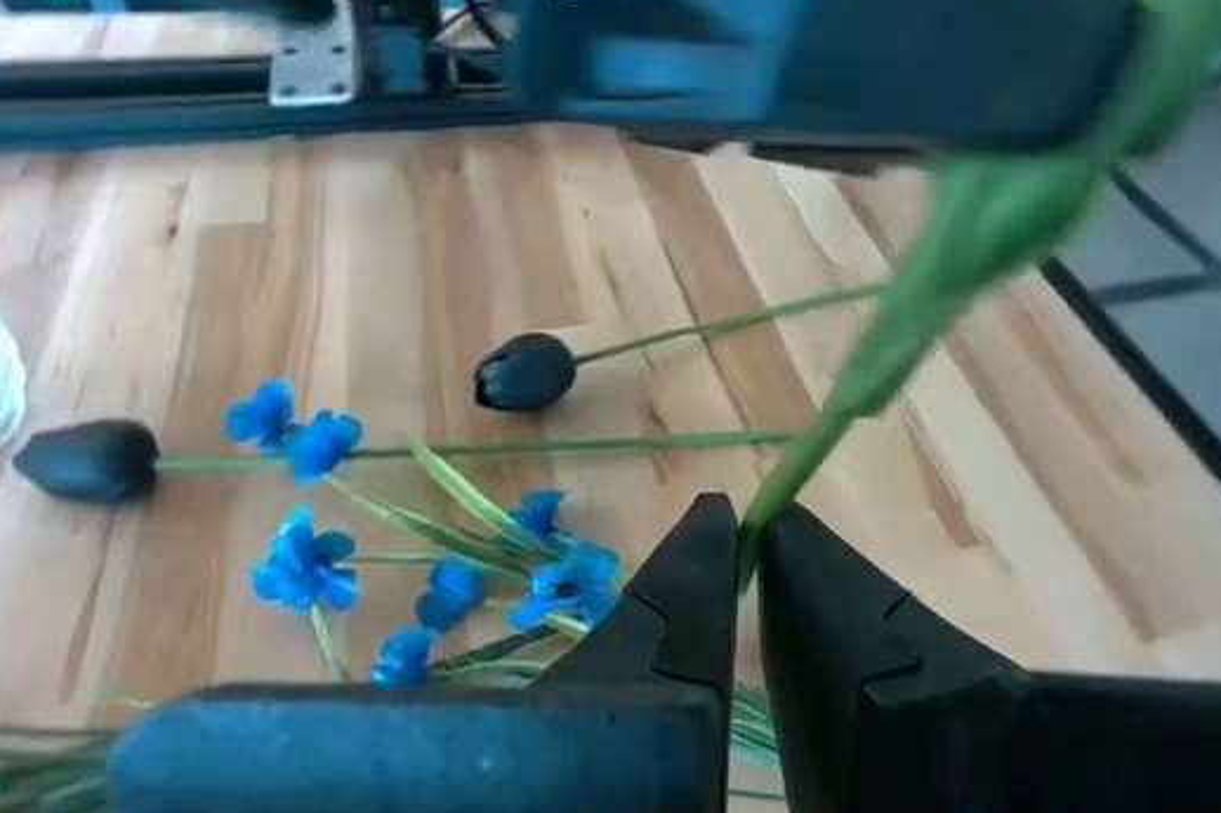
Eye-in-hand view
If the robot picked up the thin green stem at [319, 613], which horizontal direction would it need to carry it to reach the dark tulip at [88, 460]?
Left

On screen, is the dark tulip at [88, 460] positioned down or up compared with the thin green stem at [319, 613]?
Up

Is a gripper opening of 10 millimeters too small to fit around the dark tulip at [88, 460]? Yes or no?
Yes

